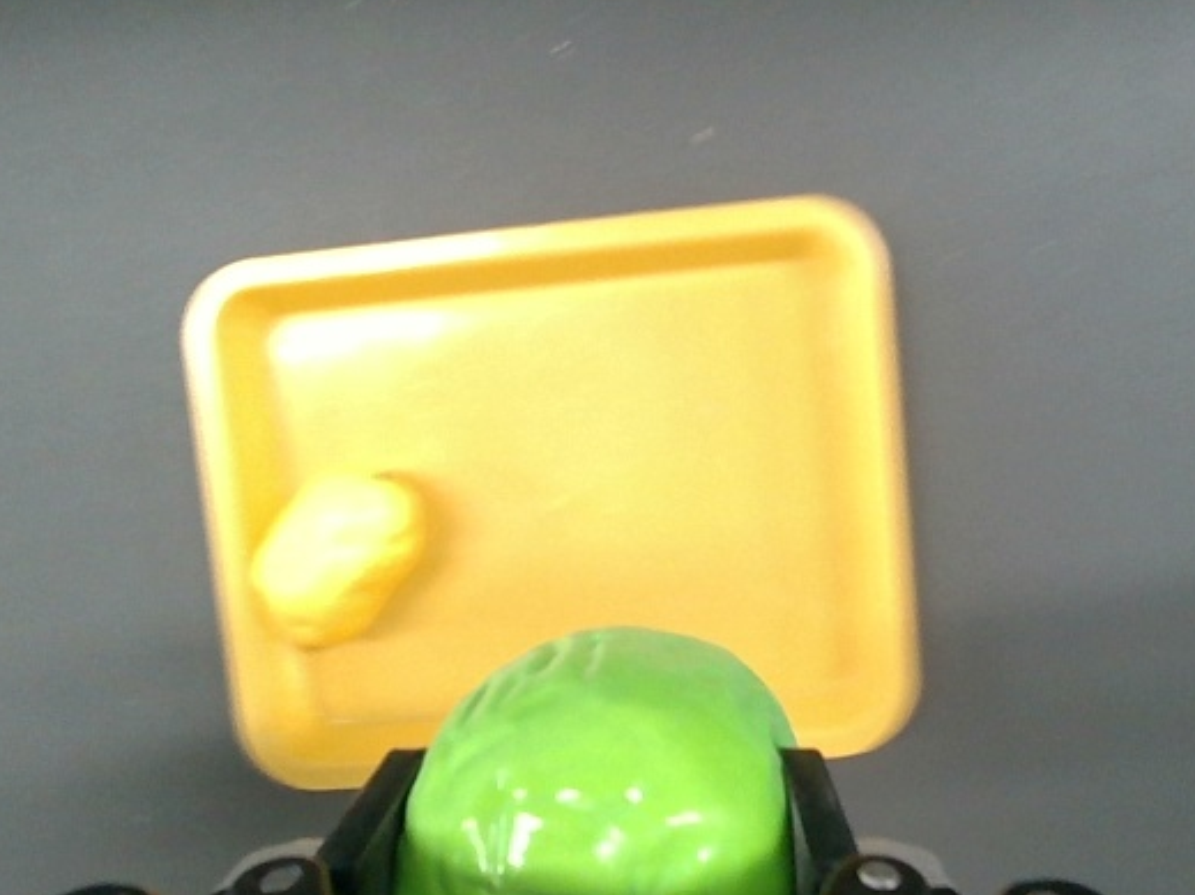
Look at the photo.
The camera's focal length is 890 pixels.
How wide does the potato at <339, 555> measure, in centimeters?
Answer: It's about 9.5 centimeters across.
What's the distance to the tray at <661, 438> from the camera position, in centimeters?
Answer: It's 44.6 centimeters away.
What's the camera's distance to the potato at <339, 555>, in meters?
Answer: Estimated at 0.416 meters.
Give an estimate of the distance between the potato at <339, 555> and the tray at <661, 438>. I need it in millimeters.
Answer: It's about 164 millimeters.
